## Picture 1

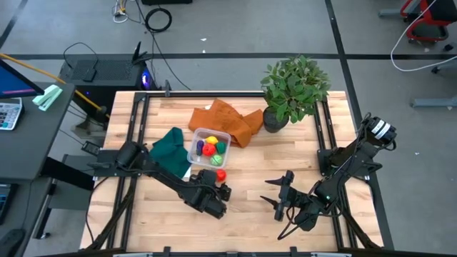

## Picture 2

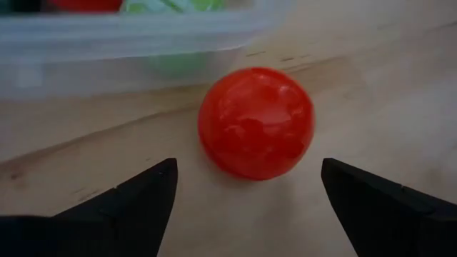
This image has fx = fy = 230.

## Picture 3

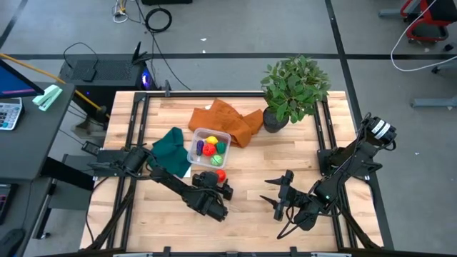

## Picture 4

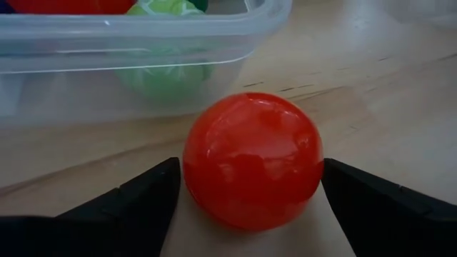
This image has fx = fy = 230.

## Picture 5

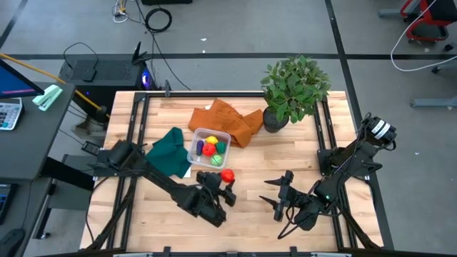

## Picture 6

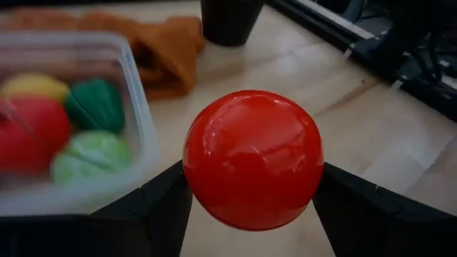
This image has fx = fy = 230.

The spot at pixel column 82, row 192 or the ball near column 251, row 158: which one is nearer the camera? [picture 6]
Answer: The ball near column 251, row 158 is nearer.
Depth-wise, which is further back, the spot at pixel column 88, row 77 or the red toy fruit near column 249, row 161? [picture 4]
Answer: Probably the spot at pixel column 88, row 77.
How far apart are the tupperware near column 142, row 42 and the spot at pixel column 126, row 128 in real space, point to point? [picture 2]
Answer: 6.8 centimeters or so.
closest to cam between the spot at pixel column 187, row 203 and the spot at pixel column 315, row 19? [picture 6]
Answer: the spot at pixel column 187, row 203
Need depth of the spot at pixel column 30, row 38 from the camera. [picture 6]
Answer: 20.0 centimeters from the camera.
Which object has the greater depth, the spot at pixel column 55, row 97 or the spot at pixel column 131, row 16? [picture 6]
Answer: Probably the spot at pixel column 131, row 16.
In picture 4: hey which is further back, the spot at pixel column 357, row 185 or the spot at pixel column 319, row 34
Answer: The spot at pixel column 319, row 34, I'd say.
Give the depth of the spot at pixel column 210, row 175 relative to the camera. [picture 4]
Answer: 8.3 centimeters or so.
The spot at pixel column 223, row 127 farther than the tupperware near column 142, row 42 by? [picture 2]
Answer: Close to 2.6 centimeters.
